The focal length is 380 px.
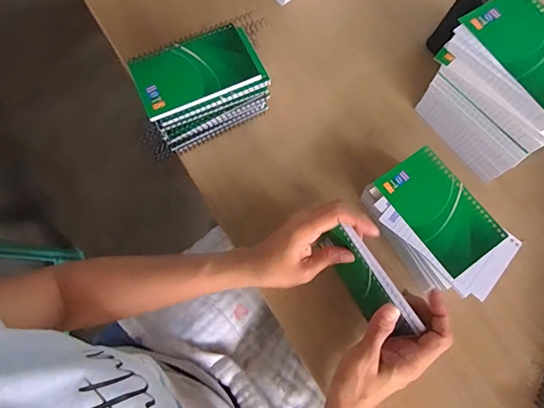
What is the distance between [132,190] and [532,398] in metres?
1.499

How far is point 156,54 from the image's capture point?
1.427 feet

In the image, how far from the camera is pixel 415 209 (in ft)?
1.348

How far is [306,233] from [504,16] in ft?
0.956

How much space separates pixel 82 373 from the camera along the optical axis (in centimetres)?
24.3

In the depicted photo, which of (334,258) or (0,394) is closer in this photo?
(0,394)

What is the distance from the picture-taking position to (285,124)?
507 mm

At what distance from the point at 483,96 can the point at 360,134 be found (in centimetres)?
15.0

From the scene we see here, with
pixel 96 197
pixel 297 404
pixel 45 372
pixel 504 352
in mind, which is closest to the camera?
pixel 45 372

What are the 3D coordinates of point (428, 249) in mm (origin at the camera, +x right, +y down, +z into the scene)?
(164, 48, 397)

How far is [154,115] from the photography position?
16.10 inches

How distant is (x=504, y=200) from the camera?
471 millimetres

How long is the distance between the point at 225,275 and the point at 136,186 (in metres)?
1.327

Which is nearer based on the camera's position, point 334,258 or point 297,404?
point 334,258

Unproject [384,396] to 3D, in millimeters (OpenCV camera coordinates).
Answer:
(100, 171, 339)

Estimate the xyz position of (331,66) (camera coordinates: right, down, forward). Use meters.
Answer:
(0.086, -0.198, 0.545)

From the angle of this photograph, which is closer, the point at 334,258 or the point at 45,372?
the point at 45,372

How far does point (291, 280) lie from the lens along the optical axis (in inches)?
14.78

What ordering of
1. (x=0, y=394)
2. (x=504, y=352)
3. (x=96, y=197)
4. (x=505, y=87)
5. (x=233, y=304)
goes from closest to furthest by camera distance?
(x=0, y=394) < (x=505, y=87) < (x=504, y=352) < (x=233, y=304) < (x=96, y=197)

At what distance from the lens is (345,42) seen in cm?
56.0

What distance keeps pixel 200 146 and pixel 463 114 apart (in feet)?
1.051

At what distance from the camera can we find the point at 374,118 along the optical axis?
0.514 metres

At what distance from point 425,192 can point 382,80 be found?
204mm
